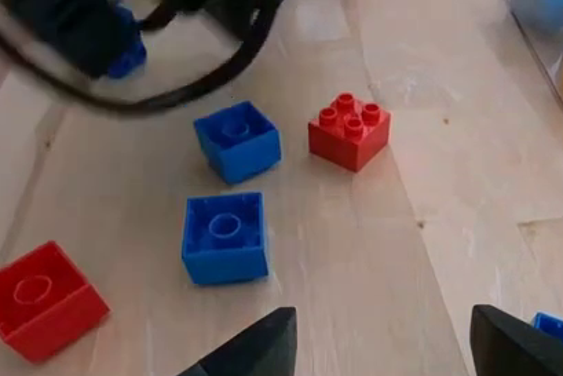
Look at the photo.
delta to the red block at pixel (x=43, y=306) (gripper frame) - left 12.0 cm; down 2.1 cm; forward 4.7 cm
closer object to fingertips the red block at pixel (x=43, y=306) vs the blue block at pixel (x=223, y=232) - the blue block
